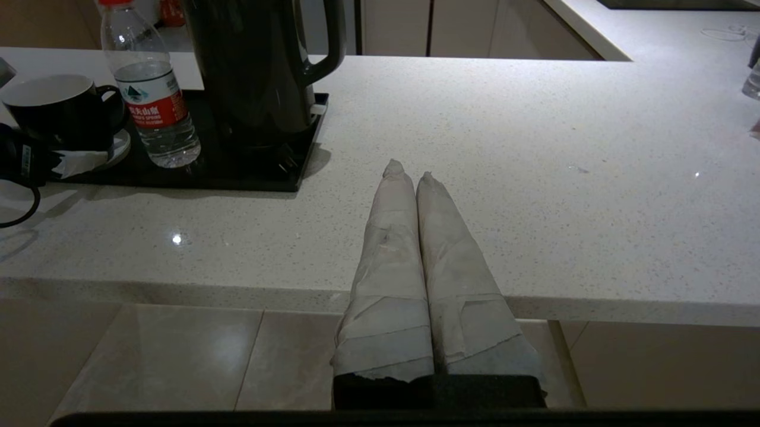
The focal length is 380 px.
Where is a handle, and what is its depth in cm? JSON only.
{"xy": [120, 120], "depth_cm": 48.4}
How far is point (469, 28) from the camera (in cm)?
174.9
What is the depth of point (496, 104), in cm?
60.7
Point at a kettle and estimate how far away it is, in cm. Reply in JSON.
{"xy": [259, 75], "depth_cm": 44.1}
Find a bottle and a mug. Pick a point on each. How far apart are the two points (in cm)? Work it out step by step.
Bottle: pixel (130, 39), depth ≈ 39.8 cm
Mug: pixel (62, 113), depth ≈ 41.4 cm
Gap across the image ≈ 11.5 cm
Depth gap = 41.4 − 39.8 = 1.6 cm
Straight-line distance = √(gap across the image² + depth gap²) = √(11.5² + 1.6²) = 11.6 cm
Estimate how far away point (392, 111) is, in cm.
58.7
